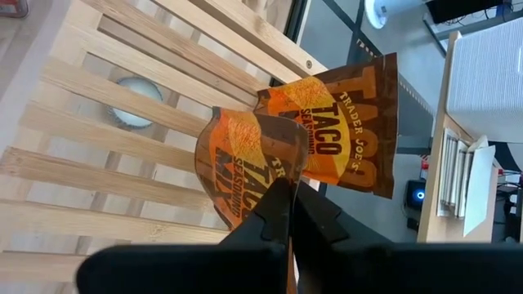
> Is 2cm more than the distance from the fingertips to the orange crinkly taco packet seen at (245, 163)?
No.
